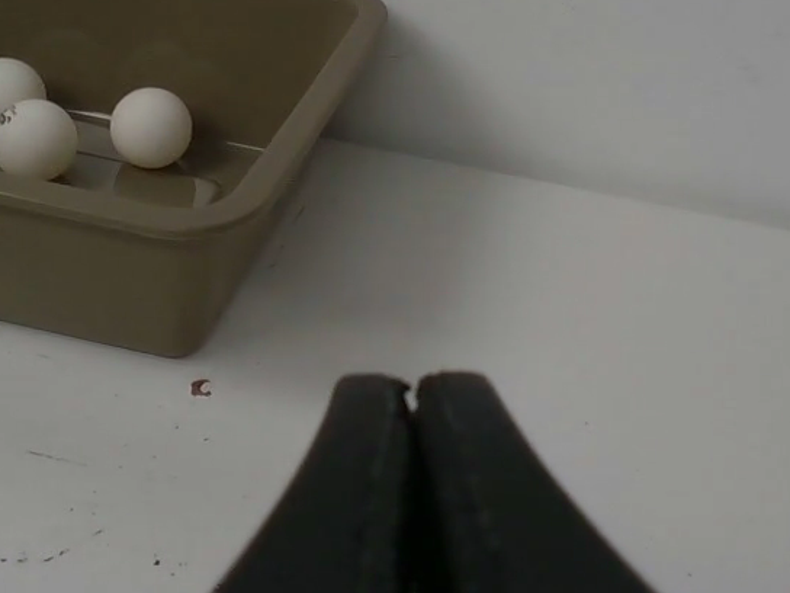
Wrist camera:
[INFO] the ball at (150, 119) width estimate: 3.9 cm
